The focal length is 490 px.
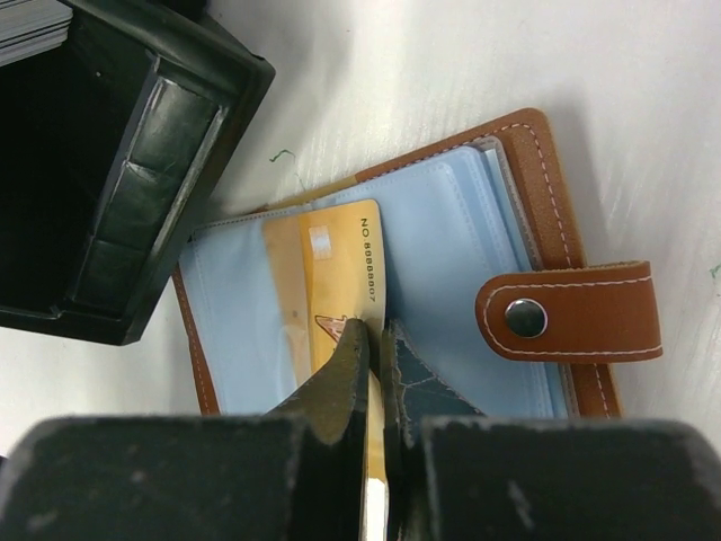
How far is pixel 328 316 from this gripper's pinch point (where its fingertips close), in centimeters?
1.8

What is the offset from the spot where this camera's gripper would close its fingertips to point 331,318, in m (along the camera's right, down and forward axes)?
(-0.014, -0.002, 0.007)

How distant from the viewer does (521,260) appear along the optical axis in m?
0.12

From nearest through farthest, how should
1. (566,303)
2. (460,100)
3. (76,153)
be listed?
(566,303), (460,100), (76,153)

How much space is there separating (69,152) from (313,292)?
139 millimetres

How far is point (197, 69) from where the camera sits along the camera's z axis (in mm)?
126

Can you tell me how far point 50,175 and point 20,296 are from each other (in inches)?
2.49

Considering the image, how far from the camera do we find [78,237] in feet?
0.55

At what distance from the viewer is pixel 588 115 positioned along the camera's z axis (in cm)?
11.8

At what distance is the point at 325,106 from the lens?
0.510ft

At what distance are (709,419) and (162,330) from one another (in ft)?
0.68

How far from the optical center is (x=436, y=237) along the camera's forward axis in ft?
0.44

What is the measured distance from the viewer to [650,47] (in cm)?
10.9

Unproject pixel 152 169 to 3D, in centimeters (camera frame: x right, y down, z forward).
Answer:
(-6.0, -2.9, 14.4)

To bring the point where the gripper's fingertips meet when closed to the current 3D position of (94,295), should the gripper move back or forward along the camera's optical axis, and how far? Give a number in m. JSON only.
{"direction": "forward", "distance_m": 0.023}

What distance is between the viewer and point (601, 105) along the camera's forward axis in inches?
4.59

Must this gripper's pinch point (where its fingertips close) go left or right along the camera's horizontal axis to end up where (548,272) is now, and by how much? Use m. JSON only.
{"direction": "right", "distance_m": 0.039}

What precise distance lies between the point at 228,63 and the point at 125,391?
0.607ft

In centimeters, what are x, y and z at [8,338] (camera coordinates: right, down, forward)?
(-20.9, 4.1, 29.7)

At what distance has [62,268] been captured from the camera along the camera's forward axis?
0.18m

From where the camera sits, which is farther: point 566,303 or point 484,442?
point 566,303

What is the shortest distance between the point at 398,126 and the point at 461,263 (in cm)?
4.6

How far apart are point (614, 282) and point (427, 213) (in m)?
0.05

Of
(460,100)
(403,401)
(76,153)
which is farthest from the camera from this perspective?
(76,153)

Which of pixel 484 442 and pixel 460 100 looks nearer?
pixel 484 442

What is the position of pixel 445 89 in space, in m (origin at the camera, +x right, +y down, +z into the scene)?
(0.024, -0.051, 0.135)

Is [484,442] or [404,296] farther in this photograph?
[404,296]
